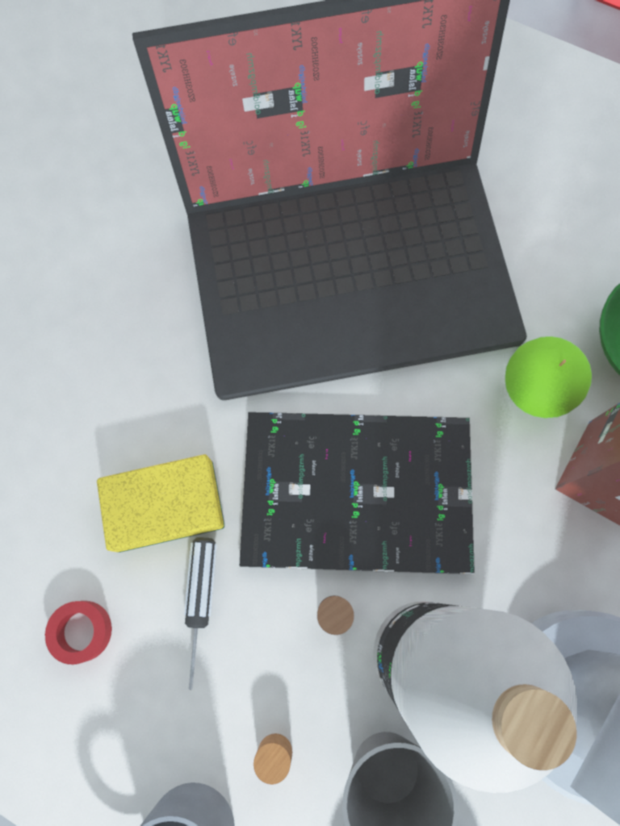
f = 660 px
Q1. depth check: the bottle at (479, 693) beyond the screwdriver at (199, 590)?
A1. no

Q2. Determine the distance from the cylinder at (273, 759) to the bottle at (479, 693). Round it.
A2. about 28 centimetres

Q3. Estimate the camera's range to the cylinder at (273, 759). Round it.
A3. about 51 centimetres

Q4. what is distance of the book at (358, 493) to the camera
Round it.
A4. about 59 centimetres

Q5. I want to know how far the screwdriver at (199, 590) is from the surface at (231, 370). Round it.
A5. about 20 centimetres

